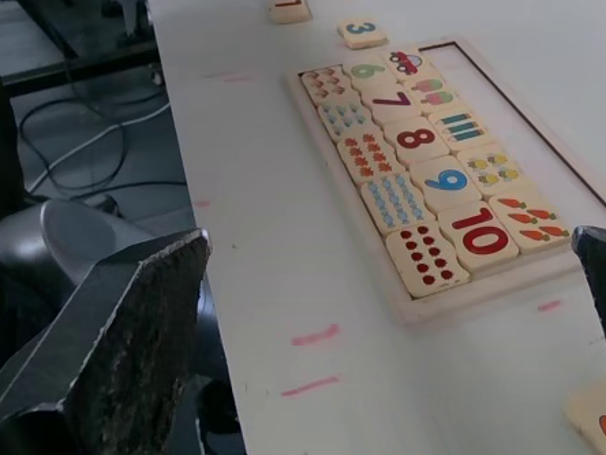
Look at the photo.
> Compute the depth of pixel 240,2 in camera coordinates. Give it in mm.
422 mm
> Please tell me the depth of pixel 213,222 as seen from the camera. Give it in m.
0.264 m
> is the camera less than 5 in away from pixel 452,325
no
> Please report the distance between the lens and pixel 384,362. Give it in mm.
206 mm
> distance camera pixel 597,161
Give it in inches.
10.5 in
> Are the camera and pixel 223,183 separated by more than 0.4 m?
no
